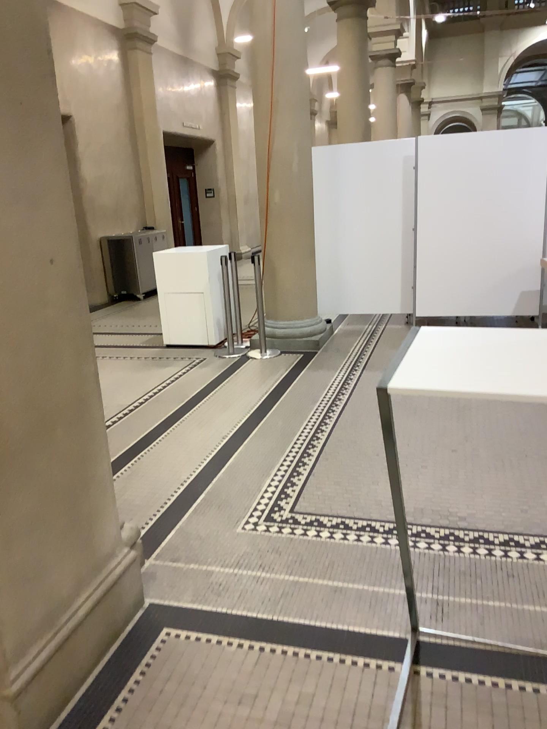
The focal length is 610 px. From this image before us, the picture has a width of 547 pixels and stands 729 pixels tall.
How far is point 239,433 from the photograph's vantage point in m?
3.95

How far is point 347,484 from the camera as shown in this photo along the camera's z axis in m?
3.20

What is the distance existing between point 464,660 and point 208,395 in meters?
3.04

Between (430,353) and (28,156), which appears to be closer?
(430,353)

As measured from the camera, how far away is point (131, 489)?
325cm

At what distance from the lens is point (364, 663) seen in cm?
198

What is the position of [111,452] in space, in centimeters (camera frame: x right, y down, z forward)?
(-99, 59, 373)

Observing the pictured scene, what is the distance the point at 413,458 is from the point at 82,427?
6.75 ft

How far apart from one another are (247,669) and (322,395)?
268cm

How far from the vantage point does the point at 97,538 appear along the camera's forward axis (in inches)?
83.5

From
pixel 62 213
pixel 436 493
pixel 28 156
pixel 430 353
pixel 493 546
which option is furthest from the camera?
pixel 436 493

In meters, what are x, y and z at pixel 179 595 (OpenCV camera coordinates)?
(-0.37, 0.94, 2.39)

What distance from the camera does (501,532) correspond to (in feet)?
8.79

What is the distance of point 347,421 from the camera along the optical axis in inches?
159

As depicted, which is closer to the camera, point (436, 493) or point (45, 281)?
point (45, 281)

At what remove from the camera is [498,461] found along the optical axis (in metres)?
3.36

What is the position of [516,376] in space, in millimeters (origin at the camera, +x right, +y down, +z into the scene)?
(551, 44, 1374)

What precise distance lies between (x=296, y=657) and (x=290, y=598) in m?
0.32

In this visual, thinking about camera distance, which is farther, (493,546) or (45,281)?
(493,546)

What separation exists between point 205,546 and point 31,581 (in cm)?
104

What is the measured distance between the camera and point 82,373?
1976mm

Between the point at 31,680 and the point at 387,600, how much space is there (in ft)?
4.09

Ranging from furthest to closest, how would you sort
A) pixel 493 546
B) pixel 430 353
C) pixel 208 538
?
pixel 208 538 → pixel 493 546 → pixel 430 353
